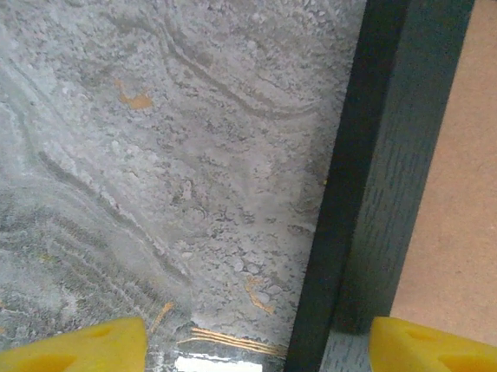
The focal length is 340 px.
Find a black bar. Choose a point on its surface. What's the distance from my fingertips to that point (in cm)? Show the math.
Where the fingertips would meet: pixel (258, 336), depth ≈ 9.3 cm
Black bar: pixel (409, 43), depth ≈ 8.8 cm
Ahead = object depth - fingertip depth = 8.8 - 9.3 = -0.5 cm
Right of the fingertips ≈ 4.0 cm
Down from the fingertips ≈ -7.8 cm
Total distance = √(ahead² + right² + down²) = √((-0.5)² + 4.0² + (-7.8)²) = 8.8 cm
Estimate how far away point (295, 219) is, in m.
0.115
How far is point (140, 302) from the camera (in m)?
0.112
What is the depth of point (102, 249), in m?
0.106
